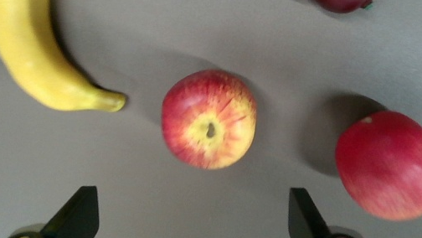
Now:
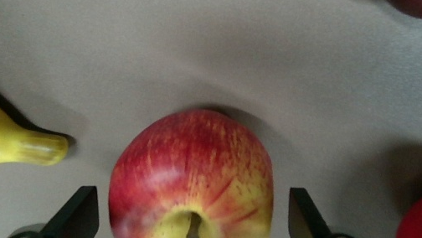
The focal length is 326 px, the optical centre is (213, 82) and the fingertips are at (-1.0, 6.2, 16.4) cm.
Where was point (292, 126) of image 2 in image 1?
[269, 83]
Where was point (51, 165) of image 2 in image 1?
[113, 112]
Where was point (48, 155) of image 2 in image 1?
[113, 104]
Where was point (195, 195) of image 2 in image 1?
[212, 107]
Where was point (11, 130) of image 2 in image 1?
[90, 88]
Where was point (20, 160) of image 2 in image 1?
[95, 107]
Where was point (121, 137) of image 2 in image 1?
[159, 93]
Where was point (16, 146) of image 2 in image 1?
[93, 98]
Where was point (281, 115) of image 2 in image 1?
[262, 76]
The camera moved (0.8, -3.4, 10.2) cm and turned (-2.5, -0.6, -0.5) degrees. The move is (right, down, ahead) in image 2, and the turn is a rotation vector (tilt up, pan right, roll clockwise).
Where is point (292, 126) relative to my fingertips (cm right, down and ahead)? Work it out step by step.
Same point in image 1: (269, 83)
Lens distortion: small
Corrected for the turn = (269, 83) rotated by (2.5, 0.6, 0.5) degrees = (273, 69)
Parallax in y = 69 − 126 = -57 px
Pixels from centre = 69 − 82 = -13 px
Depth = (focal length × move down − pixels from centre × move ahead) / parallax = (326 × (-3.4) − (-13) × 10.2) / (-57) = (-1108.4 − (-132.6)) / (-57) = -975.8 / (-57) = 17.1 cm
Right of the camera = (x − centre x) × depth / focal length = (292 − 213) × 17.1 / 326 = 4.1 cm
Down from the camera = (y − centre y) × depth / focal length = (126 − 82) × 17.1 / 326 = 2.3 cm
From the fingertips = (right, down, depth) − fingertips = (4.1, 2.3, 17.1) − (-1.0, 6.2, 16.4) = (5.1, -3.9, 0.7) cm
Between the fingers? no
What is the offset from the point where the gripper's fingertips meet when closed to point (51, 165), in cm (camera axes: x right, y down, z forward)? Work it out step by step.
Same point in image 1: (113, 112)
Lens distortion: small
Corrected for the turn = (113, 112) rotated by (2.5, 0.6, 0.5) degrees = (117, 97)
Parallax in y = 97 − 165 = -68 px
Pixels from centre = 97 − 82 = 15 px
Depth = (focal length × move down − pixels from centre × move ahead) / parallax = (326 × (-3.4) − 15 × 10.2) / (-68) = (-1108.4 − 153) / (-68) = -1261.4 / (-68) = 18.6 cm
Right of the camera = (x − centre x) × depth / focal length = (51 − 213) × 18.6 / 326 = -9.2 cm
Down from the camera = (y − centre y) × depth / focal length = (165 − 82) × 18.6 / 326 = 4.7 cm
From the fingertips = (right, down, depth) − fingertips = (-9.2, 4.7, 18.6) − (-1.0, 6.2, 16.4) = (-8.2, -1.5, 2.2) cm
Between the fingers? no
